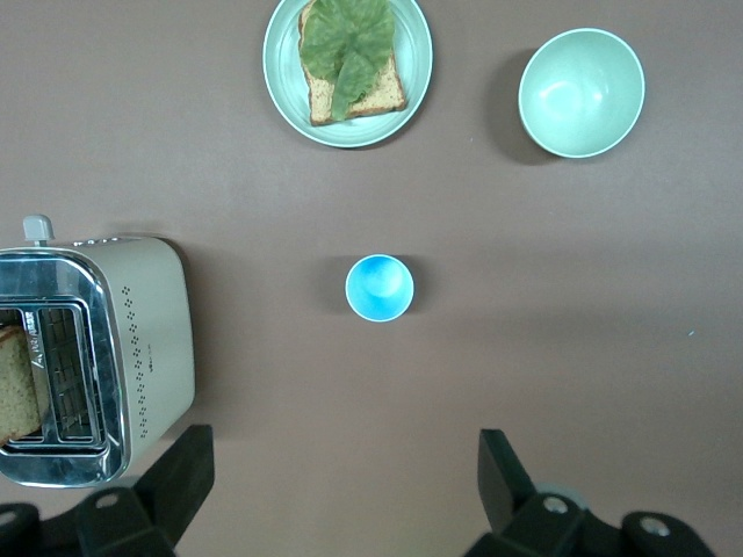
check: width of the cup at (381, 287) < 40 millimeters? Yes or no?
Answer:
No
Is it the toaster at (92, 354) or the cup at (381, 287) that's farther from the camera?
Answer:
The cup
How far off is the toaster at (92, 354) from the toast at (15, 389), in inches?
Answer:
About 3.5 inches
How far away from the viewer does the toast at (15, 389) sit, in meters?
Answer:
About 0.445 meters
